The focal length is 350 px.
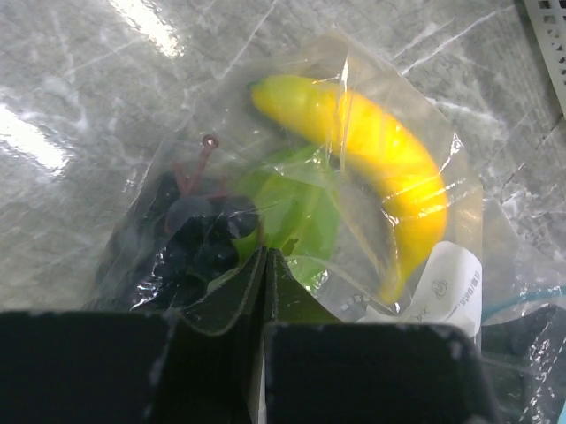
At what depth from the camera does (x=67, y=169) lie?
154 millimetres

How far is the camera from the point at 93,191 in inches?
6.33

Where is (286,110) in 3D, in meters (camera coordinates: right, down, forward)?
(0.002, -0.050, 0.169)

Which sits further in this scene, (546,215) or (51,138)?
(546,215)

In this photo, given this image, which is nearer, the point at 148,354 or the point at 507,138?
the point at 148,354

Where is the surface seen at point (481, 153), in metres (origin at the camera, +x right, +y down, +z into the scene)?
(0.148, -0.045, 0.255)

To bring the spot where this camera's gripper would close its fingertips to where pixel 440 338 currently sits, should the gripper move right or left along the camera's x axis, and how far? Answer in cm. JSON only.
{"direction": "right", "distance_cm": 2.1}

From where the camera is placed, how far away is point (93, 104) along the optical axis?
5.89 inches

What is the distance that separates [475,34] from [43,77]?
0.24 meters

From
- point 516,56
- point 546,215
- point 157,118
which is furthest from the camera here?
point 546,215

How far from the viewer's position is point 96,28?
14.1 cm

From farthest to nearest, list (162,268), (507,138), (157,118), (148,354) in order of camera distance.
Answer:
(507,138) → (157,118) → (162,268) → (148,354)

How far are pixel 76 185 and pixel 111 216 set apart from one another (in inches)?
0.84

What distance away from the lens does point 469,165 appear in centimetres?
24.9

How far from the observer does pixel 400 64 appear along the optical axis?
0.20 meters

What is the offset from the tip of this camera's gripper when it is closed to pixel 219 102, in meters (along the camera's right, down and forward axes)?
(-0.024, -0.073, 0.020)

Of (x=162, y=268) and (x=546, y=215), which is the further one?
(x=546, y=215)

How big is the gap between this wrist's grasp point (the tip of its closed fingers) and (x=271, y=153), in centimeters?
5.8

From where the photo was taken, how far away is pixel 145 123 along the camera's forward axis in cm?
16.0

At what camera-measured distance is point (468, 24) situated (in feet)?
0.70

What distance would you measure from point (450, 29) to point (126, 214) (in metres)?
0.22

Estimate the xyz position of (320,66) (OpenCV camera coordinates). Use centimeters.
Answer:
(2.0, -7.7, 18.0)

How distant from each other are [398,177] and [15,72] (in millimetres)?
180

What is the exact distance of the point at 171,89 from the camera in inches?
6.28

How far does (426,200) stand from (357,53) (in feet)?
0.29

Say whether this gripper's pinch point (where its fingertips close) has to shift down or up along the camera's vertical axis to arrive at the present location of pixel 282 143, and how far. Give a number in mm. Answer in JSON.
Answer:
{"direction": "up", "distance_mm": 54}

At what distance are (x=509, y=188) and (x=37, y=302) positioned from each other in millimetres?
333
